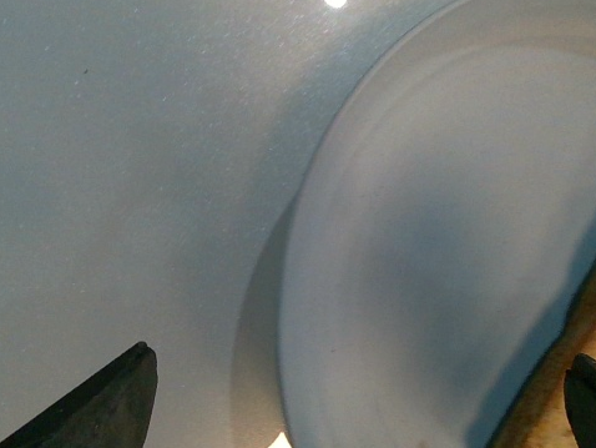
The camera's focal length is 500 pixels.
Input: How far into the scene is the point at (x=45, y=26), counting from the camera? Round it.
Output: Approximately 15 centimetres.
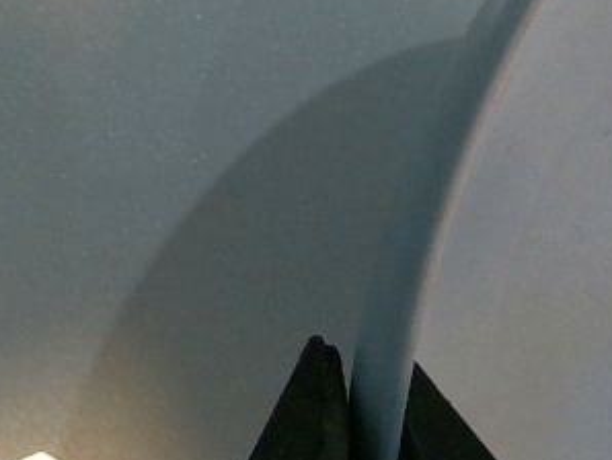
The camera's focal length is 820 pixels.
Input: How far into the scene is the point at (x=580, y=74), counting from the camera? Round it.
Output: Approximately 13 centimetres.
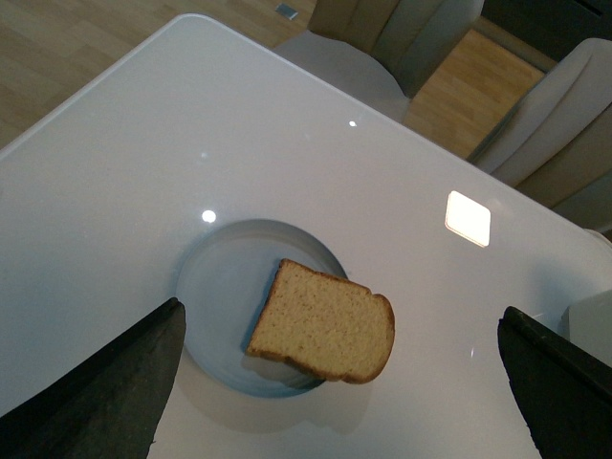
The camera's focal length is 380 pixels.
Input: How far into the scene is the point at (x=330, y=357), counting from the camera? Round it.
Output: Approximately 38 centimetres.
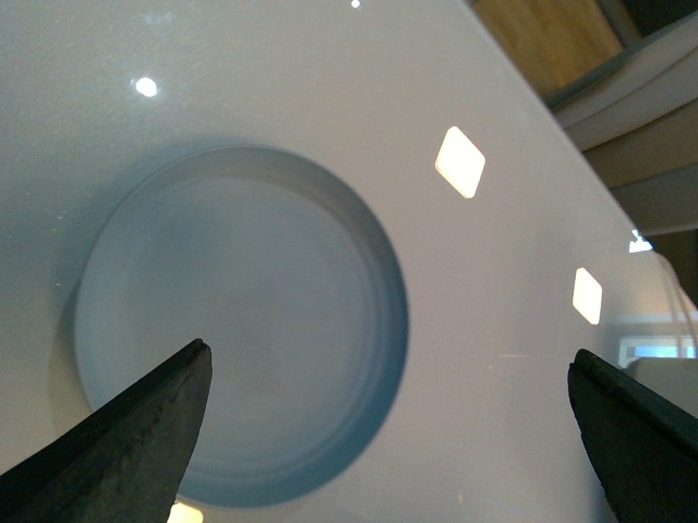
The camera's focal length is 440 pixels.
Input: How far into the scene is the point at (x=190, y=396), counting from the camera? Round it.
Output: Approximately 9 centimetres.
